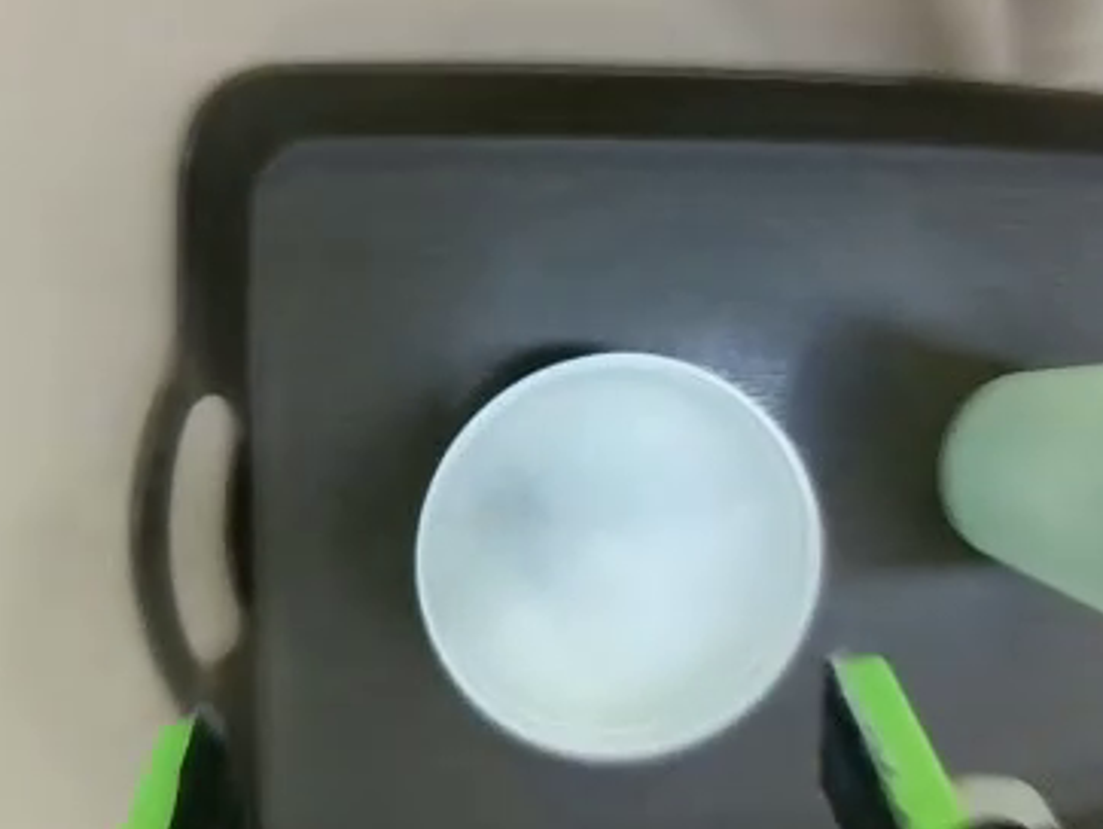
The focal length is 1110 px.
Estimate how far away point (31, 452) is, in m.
0.342
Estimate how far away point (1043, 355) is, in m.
0.392
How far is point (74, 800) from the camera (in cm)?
33.6
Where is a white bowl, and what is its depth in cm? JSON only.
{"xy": [620, 556], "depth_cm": 34.7}
